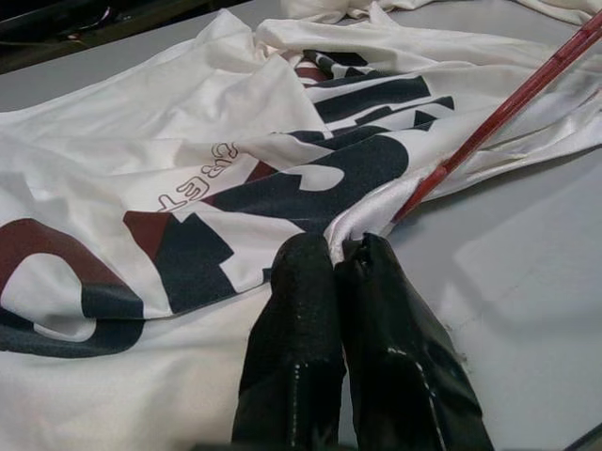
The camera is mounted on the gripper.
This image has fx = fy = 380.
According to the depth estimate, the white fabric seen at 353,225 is 12.7 cm from the camera.
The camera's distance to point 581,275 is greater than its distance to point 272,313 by 8.4 cm.
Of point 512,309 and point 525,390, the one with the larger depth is point 512,309.
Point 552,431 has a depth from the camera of 11.9 cm.
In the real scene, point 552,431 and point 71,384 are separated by 15.5 cm, point to point.
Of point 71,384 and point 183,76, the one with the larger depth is point 183,76.
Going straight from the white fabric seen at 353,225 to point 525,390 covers 8.1 cm.
